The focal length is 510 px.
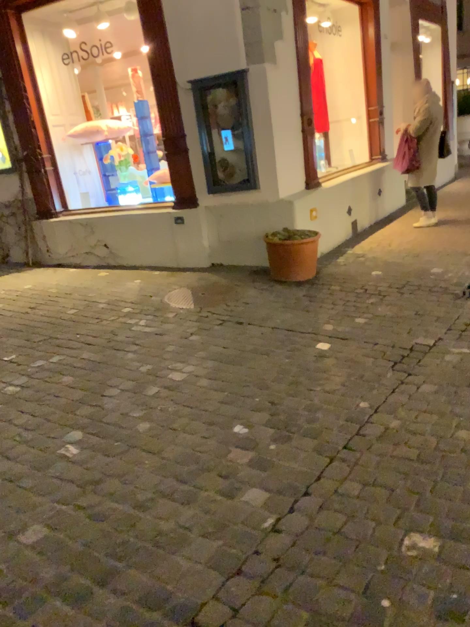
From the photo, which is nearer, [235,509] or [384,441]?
[235,509]

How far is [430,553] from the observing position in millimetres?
1607

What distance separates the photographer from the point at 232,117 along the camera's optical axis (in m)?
4.82

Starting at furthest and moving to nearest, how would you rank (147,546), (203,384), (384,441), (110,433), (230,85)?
1. (230,85)
2. (203,384)
3. (110,433)
4. (384,441)
5. (147,546)

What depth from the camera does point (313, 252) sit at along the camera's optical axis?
4.69 meters

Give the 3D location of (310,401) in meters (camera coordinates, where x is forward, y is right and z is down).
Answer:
(2.66, 0.40, 0.49)

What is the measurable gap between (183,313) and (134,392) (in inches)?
50.7

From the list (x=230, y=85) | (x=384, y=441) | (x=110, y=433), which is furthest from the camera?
(x=230, y=85)

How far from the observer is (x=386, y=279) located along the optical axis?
4.50m

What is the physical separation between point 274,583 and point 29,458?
134 centimetres

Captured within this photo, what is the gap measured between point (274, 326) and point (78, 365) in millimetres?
1375

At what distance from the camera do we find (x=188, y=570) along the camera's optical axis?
5.53ft

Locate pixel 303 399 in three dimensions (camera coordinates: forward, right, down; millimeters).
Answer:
(2688, 367, 487)

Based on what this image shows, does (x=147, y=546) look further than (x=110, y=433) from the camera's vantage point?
No

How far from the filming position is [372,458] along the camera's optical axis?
215 centimetres

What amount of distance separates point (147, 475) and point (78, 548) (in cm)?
43

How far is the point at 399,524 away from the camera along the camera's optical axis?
175cm

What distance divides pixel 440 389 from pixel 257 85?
3.36m

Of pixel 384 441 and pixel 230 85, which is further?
pixel 230 85

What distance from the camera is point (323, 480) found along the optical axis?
2.05m

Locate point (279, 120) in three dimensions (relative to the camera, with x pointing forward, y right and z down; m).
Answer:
(4.86, 0.43, -1.78)

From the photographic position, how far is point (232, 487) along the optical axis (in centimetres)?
206

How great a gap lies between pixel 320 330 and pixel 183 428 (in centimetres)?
138
